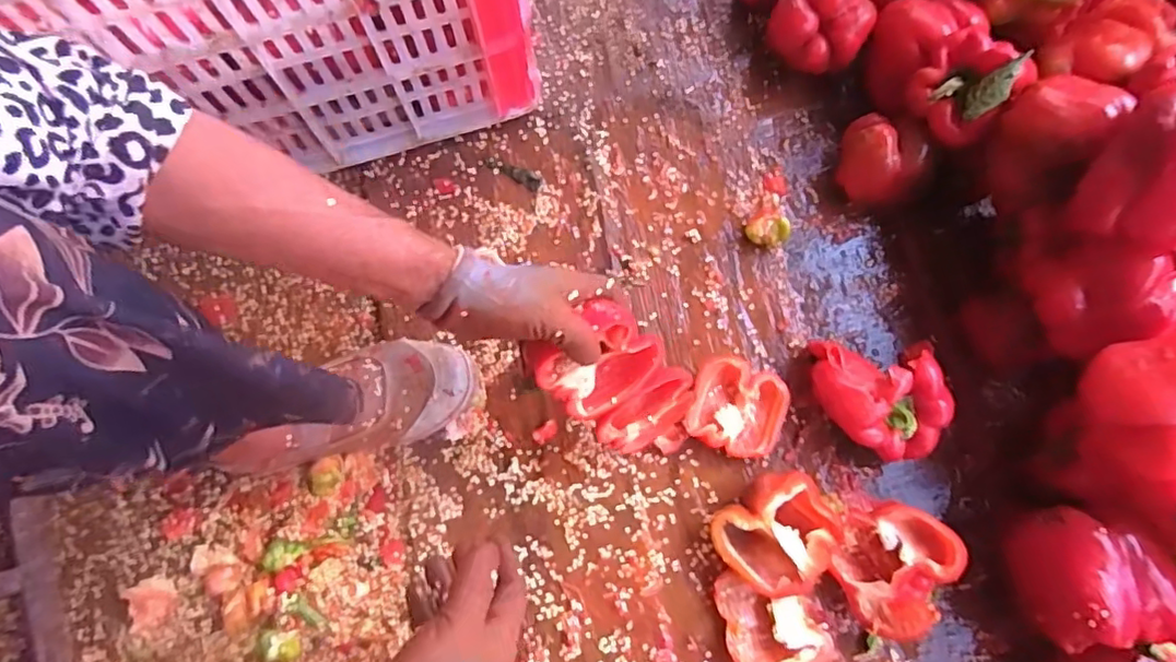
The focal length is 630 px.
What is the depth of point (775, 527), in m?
0.510
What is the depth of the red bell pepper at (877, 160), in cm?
60.8
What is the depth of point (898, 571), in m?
0.484
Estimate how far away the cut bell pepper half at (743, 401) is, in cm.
56.3
